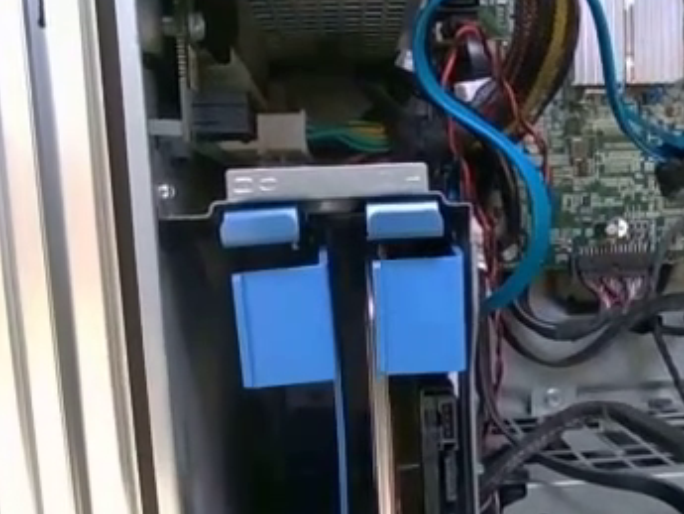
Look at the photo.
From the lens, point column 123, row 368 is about 0.326 m away.
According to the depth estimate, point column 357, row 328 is 0.190 m from the camera.
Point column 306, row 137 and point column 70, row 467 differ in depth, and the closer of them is point column 306, row 137.
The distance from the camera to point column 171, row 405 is 0.166 m.
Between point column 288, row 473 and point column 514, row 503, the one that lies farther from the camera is point column 288, row 473.
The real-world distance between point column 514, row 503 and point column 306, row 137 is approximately 0.127 m.
